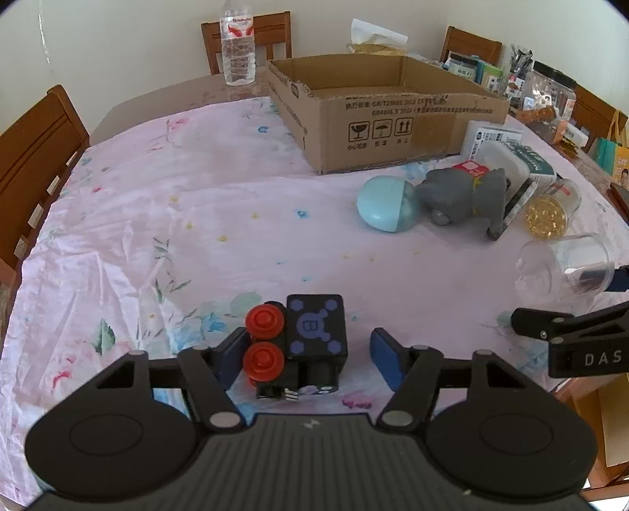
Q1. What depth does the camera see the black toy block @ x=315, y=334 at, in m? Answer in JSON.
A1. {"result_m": 0.134}

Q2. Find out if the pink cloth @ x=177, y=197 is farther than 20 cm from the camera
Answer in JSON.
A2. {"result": true}

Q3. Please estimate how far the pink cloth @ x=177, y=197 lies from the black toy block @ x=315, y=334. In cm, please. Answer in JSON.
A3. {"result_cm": 18.9}

